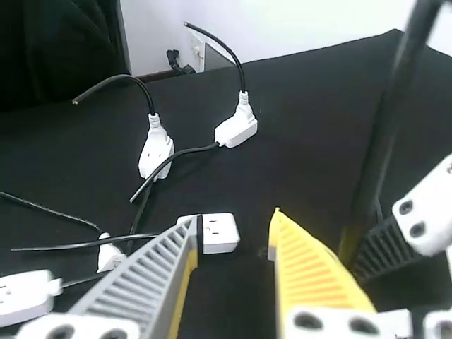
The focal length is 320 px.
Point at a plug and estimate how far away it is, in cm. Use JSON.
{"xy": [236, 130], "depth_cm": 37.8}
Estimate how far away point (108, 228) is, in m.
0.293
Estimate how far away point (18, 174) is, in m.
0.336
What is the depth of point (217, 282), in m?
0.260
